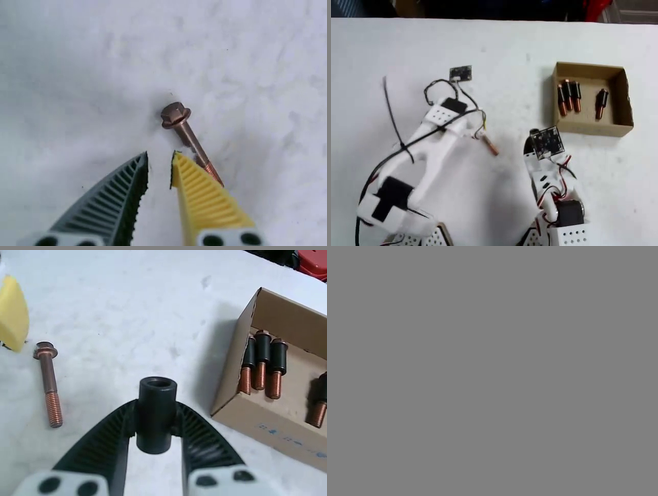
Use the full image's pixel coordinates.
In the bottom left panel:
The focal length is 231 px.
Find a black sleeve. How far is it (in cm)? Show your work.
Pixel: (154, 400)
Endpoints: (135, 415), (181, 415)
Size in pixels = 181 - 135 = 46 px
Physical size: about 2.4 cm
Depth = focal length * physical size / size in pixels = 231 * 2.4 / 46 = 12.1 cm
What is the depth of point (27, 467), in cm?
16.5
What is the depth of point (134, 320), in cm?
25.9
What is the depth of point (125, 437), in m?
0.103
